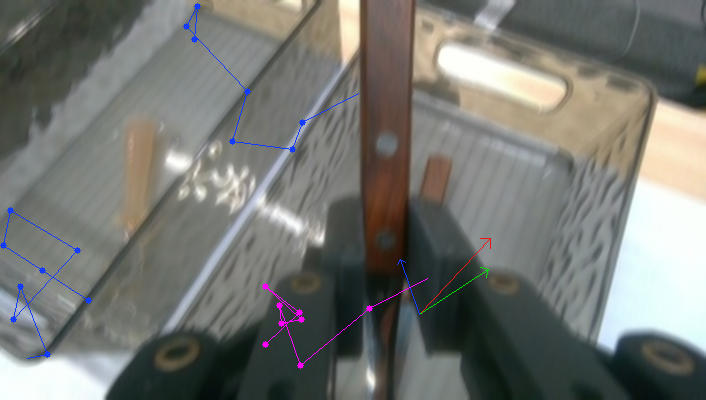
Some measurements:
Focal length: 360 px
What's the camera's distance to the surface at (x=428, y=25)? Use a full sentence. The surface at (x=428, y=25) has a depth from the camera of 220 mm.
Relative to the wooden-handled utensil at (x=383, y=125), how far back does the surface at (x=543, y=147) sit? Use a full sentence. Relative to the camera, the surface at (x=543, y=147) is deeper than the wooden-handled utensil at (x=383, y=125) by 171 mm.
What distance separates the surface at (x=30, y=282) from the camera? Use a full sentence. Measured from the camera, the surface at (x=30, y=282) is 236 mm away.
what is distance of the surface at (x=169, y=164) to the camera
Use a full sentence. In camera coordinates, the surface at (x=169, y=164) has a depth of 265 mm.
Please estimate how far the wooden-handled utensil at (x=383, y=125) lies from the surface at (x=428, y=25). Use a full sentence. A straight line from the wooden-handled utensil at (x=383, y=125) to the surface at (x=428, y=25) would be 165 mm long.
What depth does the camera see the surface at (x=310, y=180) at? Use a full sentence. Looking through the camera, the surface at (x=310, y=180) is about 214 mm away.
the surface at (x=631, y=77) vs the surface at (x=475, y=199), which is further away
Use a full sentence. In terms of distance to the camera, between the surface at (x=631, y=77) and the surface at (x=475, y=199) the larger belongs to the surface at (x=475, y=199).
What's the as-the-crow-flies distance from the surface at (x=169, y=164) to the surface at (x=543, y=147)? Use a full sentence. The distance separating the surface at (x=169, y=164) and the surface at (x=543, y=147) is roughly 271 mm.
